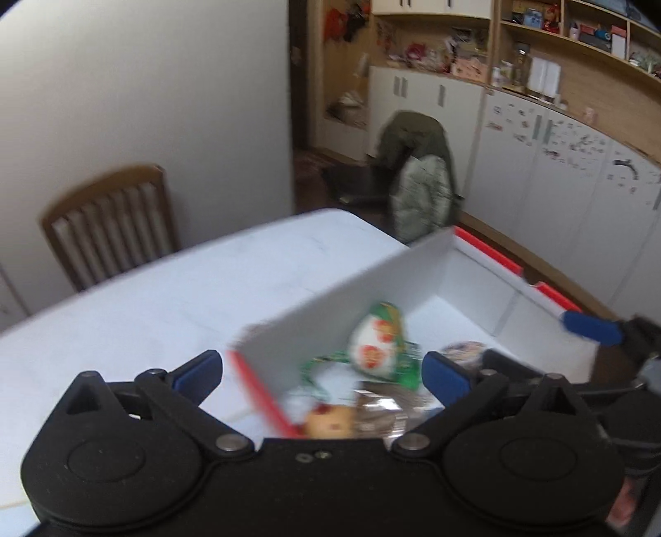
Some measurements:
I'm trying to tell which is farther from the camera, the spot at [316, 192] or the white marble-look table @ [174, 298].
The spot at [316, 192] is more distant.
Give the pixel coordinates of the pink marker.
I can't find the pink marker in this picture.
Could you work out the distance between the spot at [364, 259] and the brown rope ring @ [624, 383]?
I can't see the brown rope ring here.
